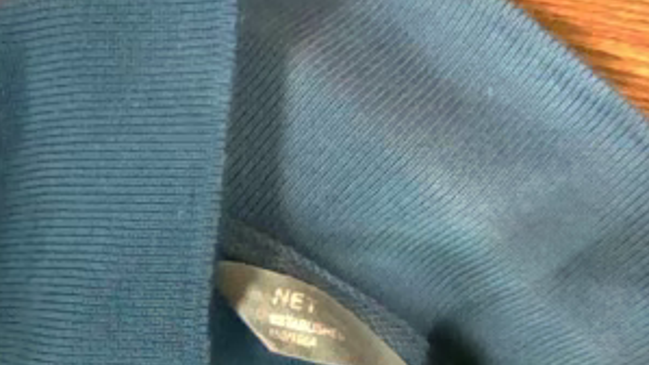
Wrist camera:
Operator: Quick sanity check: the point at x=611, y=187 more than 29 centimetres out from the camera?
Robot: no
Operator: the camera and the point at x=218, y=3 less than 5 centimetres apart?
Robot: no
Operator: How far off is the point at x=515, y=174 from whoever took this picture? Answer in centimetres.
Robot: ~14 centimetres
Operator: Range to the point at x=140, y=118? Answer in centimetres.
Robot: ~14 centimetres
Operator: How far does the point at x=207, y=46 lie from the point of view of this shot? Answer in centimetres.
Robot: ~13 centimetres
